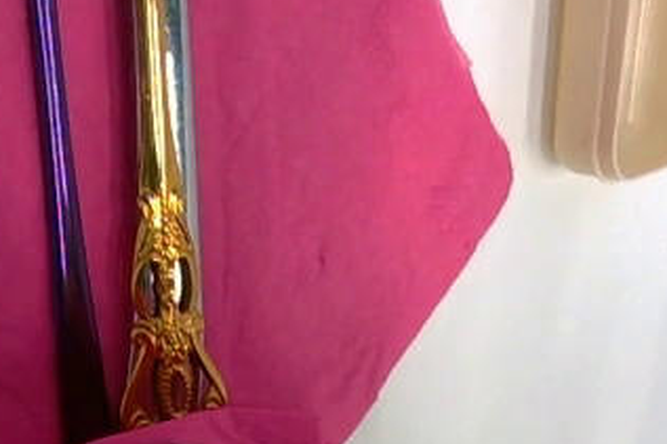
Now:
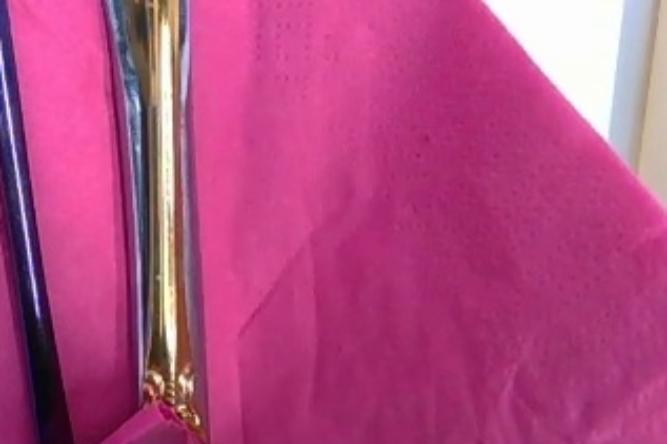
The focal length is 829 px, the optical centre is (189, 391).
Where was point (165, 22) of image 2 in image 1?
out of view
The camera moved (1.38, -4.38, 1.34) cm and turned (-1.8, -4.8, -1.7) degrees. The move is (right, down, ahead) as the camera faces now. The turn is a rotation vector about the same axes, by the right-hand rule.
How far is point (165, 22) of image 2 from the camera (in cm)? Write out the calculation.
In image 1: out of view, so can't triangulate
Estimated depth ≈ 12.7 cm
